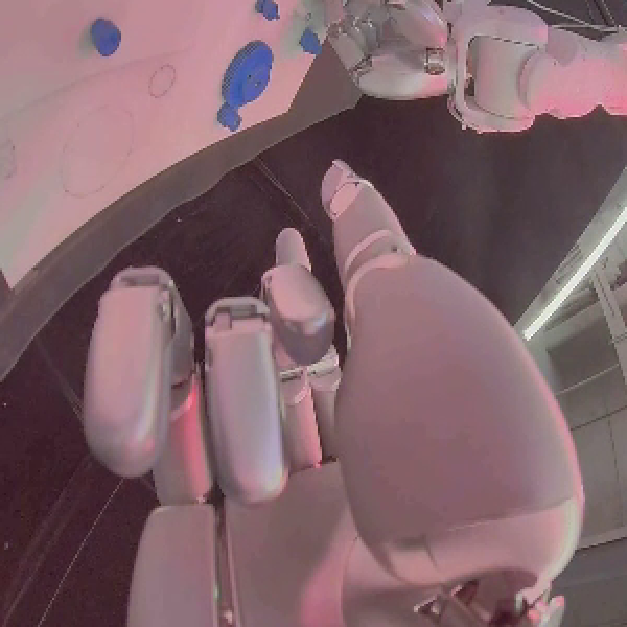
Which sits in front relative to the camera, point (157, 168) or point (270, 174)?
=> Point (157, 168).
distance from camera to point (556, 141) in centimetres?
=> 80 cm.
As seen in the photo, which lies farther from the camera: point (201, 245) or point (615, 264)?
=> Point (615, 264).
Tell me the distance between point (540, 191) and point (157, 168). I need it in centimetres.
=> 134 cm.
